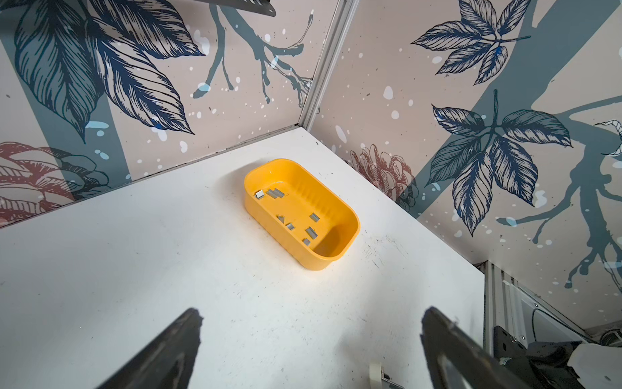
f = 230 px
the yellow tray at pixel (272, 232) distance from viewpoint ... 451mm
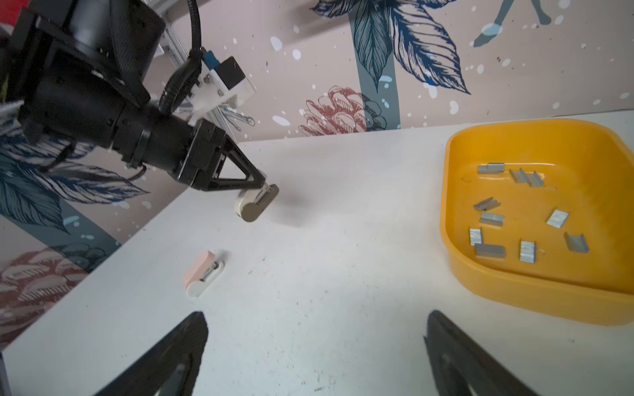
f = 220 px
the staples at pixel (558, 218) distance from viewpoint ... 261mm
